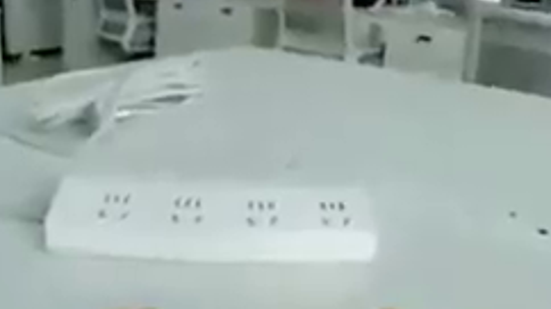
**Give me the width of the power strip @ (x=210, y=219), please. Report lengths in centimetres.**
5.0 centimetres.

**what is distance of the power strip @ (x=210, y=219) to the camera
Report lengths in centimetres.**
28.1 centimetres.

